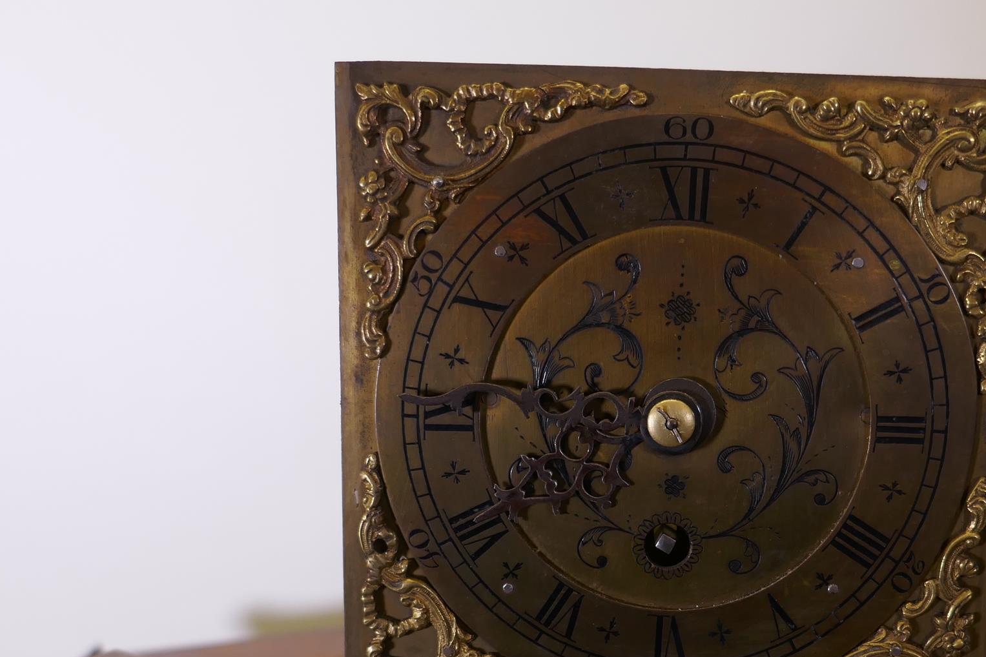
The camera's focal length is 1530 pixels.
The surface at <580, 380> is less than 0.8m from camera, true? yes
I want to know how far the brass clock dial is from the camera. In metres, please. Roughly is fine. 0.36
please estimate depth for the ornate brass spandrel at <916, 185>
In metres, please. Roughly is fine. 0.35
Estimate the true distance between the ornate brass spandrel at <916, 185> and the surface at <580, 380>. In metres, please. Roughly is fine. 0.09
What's the as-the-crow-flies distance from the brass clock dial at <675, 408> to the surface at <797, 581>? In metres, please. Roughly is fine. 0.05
How far does the surface at <797, 581> lie from the point of view of this shot? In metres, please. Roughly is fine. 0.37
Compute the norm of the vector from the surface at <983, 510> to the surface at <493, 230>. In metres, please. Roughly is fine. 0.13
Camera-to-surface at <493, 230> range? In metres, please. Roughly is fine. 0.36
